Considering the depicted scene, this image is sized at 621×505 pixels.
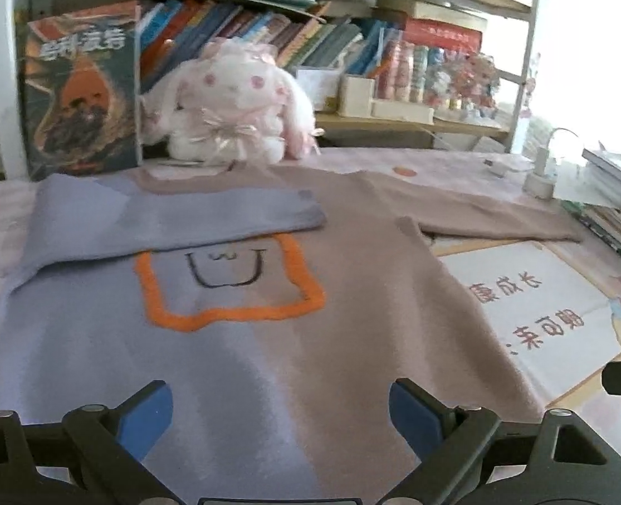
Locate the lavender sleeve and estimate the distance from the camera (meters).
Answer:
(180,218), 0.388 meters

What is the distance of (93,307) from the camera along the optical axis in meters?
0.28

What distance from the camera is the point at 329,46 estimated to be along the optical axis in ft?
2.19

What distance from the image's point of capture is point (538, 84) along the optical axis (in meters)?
0.75

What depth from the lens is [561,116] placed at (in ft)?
3.68

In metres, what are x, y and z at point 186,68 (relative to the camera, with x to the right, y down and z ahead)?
(-0.162, -0.250, 0.505)

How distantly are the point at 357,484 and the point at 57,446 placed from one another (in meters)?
0.16

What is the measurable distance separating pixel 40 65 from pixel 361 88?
1.675 feet

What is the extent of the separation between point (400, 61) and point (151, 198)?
53.8cm

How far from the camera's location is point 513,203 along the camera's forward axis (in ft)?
1.83

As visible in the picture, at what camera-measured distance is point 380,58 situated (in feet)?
2.29

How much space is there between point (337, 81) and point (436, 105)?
22.1cm

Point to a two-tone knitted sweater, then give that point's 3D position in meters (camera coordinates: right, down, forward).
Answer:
(225, 346), at (-0.055, 0.060, 0.259)

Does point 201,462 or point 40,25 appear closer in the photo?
point 201,462

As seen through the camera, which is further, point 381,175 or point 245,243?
point 381,175

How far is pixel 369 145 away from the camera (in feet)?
2.44

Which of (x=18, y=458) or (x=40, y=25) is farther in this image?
(x=40, y=25)

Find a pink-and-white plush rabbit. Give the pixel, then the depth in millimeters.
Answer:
(230, 107), 513 millimeters

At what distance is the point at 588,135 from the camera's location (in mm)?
1124

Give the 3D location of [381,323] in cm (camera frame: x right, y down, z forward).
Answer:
(5.2, 5.1, 29.8)
